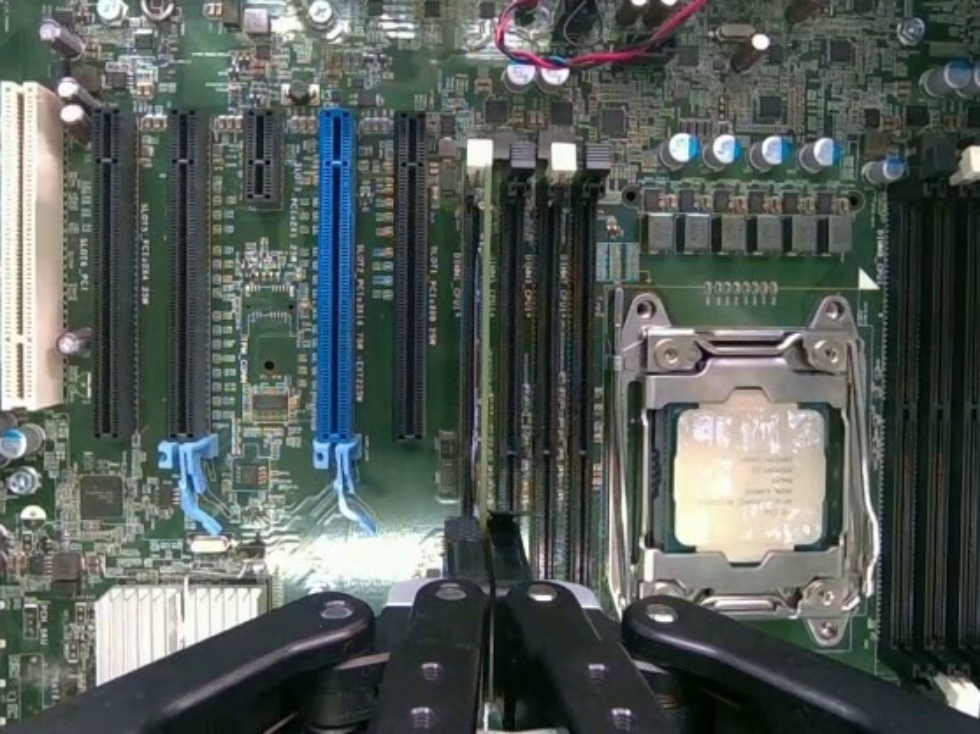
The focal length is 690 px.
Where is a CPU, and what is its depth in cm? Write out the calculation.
Position in the image: (752, 480)
Endpoints: (750, 390), (750, 562)
Apparent size = 562 - 390 = 172 px
Actual size ≈ 4.9 cm
Distance from the camera = focal length * actual size / apparent size = 690 * 4.9 / 172 = 19.7 cm
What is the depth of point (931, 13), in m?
0.20
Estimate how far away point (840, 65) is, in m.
0.20
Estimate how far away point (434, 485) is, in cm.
19.7
